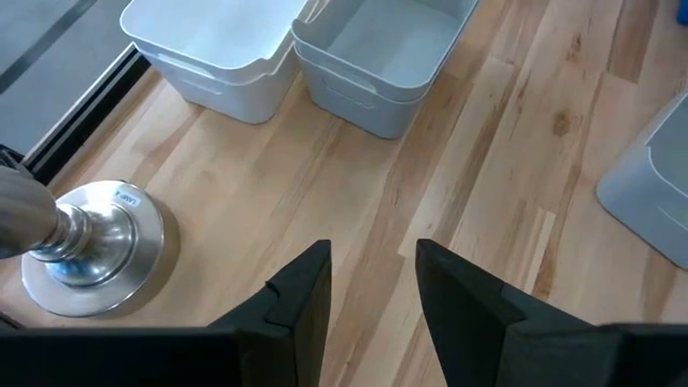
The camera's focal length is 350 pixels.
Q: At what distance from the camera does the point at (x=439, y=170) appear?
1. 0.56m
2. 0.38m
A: 2
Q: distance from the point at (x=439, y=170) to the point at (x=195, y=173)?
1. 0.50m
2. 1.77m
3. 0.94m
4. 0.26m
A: 4
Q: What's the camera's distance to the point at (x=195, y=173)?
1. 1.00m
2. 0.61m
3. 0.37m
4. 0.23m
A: 3
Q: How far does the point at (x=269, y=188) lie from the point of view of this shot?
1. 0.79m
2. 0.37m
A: 2
